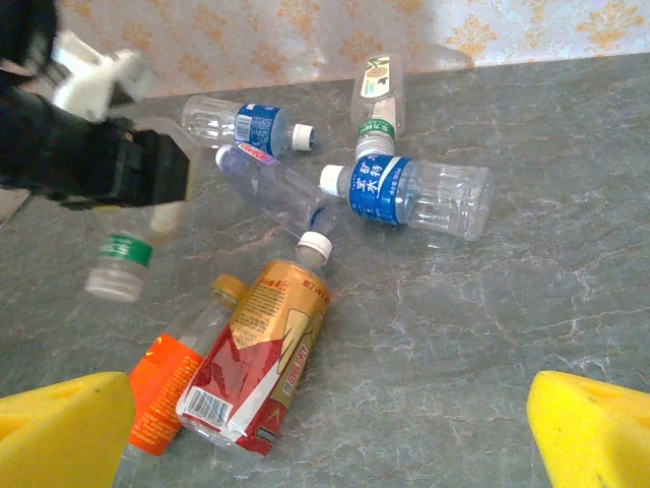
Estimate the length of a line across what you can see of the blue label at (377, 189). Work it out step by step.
Actual size: about 5.8 cm
Endpoints: (373, 219), (383, 155)
Size in pixels = sqrt((383 - 373)^2 + (219 - 155)^2) = 65 px
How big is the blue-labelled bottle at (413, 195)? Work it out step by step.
Actual size: about 16.0 cm
Endpoints: (319, 183), (490, 205)
Size in pixels = sqrt((490 - 319)^2 + (205 - 183)^2) = 172 px
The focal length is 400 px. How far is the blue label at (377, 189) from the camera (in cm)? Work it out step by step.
Depth = focal length * actual size / size in pixels = 400 * 5.8 / 65 = 35.7 cm
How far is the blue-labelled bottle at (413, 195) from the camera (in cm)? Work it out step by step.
Depth = focal length * actual size / size in pixels = 400 * 16.0 / 172 = 37.2 cm
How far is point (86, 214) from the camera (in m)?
0.548
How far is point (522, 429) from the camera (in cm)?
27.0
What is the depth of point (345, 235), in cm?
40.6
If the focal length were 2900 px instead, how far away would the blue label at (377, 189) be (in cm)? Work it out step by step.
Depth = focal length * actual size / size in pixels = 2900 * 5.8 / 65 = 258.8 cm
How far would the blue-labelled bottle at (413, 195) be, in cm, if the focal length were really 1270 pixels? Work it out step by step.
Depth = focal length * actual size / size in pixels = 1270 * 16.0 / 172 = 118.1 cm
